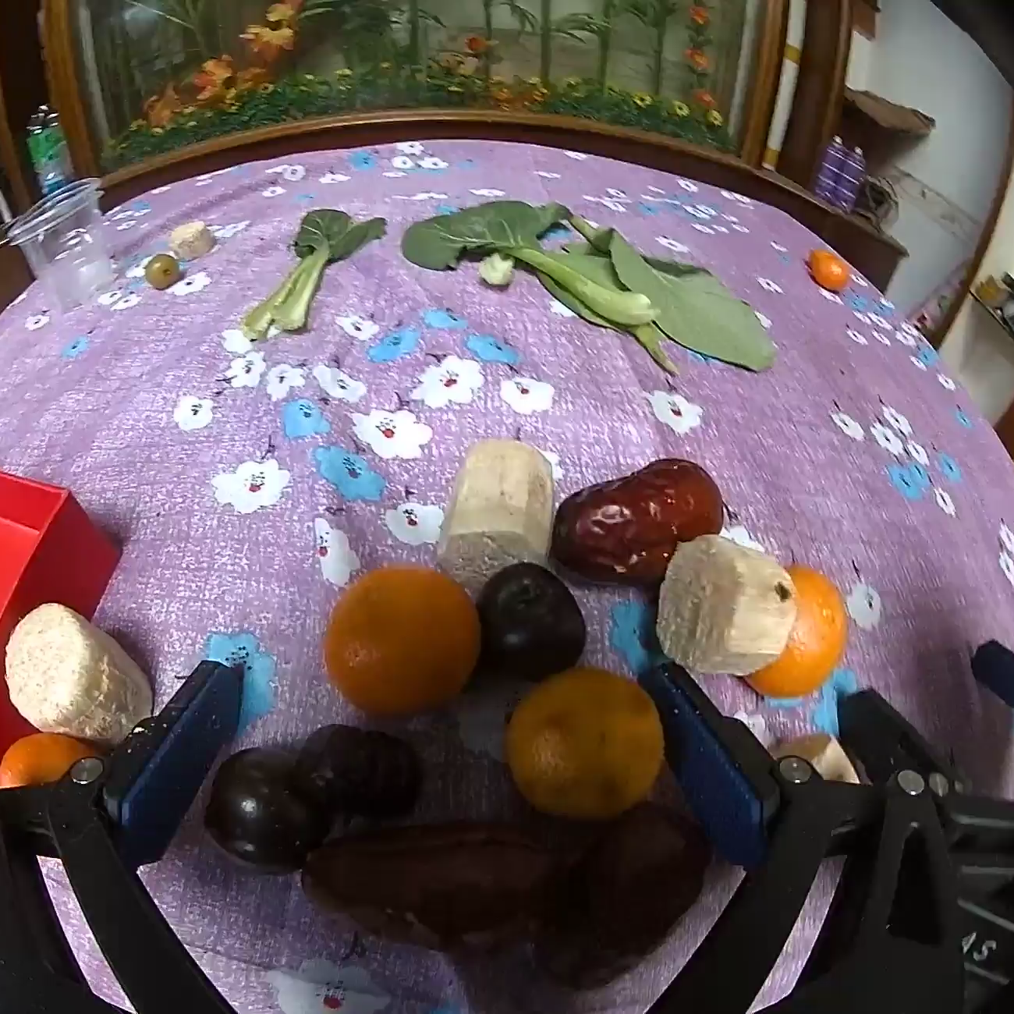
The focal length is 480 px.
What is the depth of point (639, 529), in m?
0.108
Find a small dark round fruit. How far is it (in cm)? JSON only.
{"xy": [258, 818], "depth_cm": 7.4}
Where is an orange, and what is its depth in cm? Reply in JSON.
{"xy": [402, 639], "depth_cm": 9.0}
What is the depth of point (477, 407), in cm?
16.0
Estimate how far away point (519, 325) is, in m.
0.197
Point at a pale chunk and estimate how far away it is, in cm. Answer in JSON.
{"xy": [726, 600], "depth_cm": 8.8}
